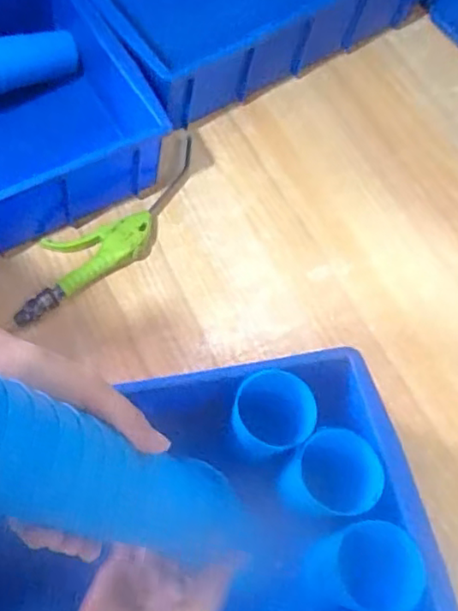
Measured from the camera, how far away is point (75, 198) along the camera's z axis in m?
0.646

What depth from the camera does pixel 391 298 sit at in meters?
0.692

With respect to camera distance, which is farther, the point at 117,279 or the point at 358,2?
the point at 358,2

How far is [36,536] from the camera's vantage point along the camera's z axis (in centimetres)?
32.1

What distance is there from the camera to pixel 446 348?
683 millimetres

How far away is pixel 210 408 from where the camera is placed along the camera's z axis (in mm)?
516

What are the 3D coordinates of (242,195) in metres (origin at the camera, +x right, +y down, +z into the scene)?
(0.008, -0.126, 0.713)

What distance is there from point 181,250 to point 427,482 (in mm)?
325

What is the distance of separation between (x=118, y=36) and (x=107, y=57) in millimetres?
25

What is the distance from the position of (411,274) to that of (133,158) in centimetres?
31.7

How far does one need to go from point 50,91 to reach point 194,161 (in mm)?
187

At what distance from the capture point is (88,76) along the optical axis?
70.3 centimetres

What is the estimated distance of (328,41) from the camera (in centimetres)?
77.6

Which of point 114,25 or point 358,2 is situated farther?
point 358,2

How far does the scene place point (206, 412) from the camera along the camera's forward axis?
51.6cm

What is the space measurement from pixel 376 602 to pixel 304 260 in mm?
336

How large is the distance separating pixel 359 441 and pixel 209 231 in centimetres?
28.1

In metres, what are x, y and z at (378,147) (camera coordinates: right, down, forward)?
(0.164, -0.186, 0.763)

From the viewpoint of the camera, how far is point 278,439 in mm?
511

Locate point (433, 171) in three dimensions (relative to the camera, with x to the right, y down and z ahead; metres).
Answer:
(0.223, -0.156, 0.764)
